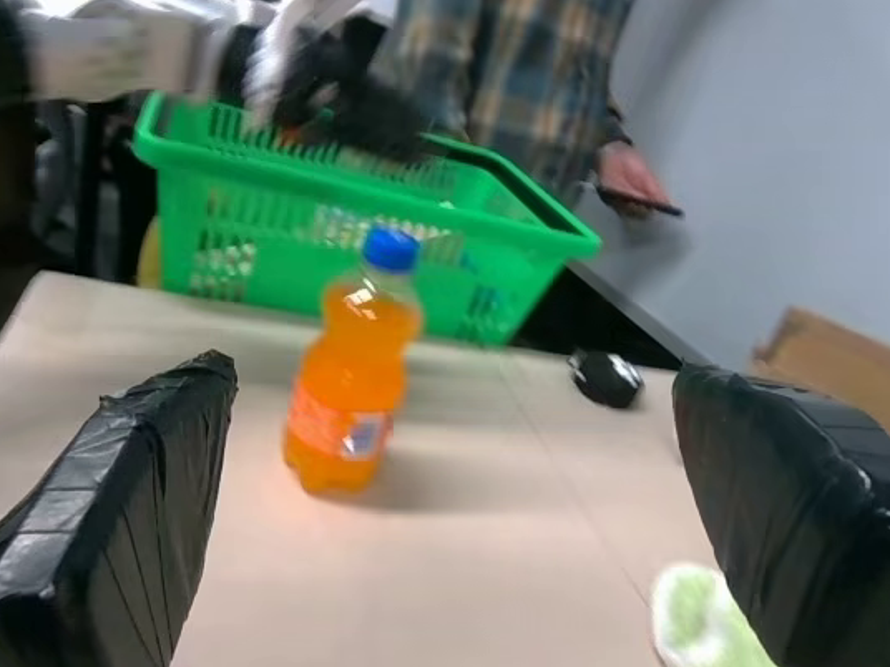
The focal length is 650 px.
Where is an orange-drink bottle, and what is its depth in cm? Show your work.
Location: (351, 385)
Opposite edges: (319, 490), (399, 232)
Size in the image = √((399 - 319)² + (490 - 232)²) = 270 px
Physical size ≈ 15.6 cm
Depth = focal length · physical size / size in the image = 650 · 15.6 / 270 = 37.6 cm
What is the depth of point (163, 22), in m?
0.342
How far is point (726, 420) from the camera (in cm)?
8.7
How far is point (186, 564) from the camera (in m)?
0.082
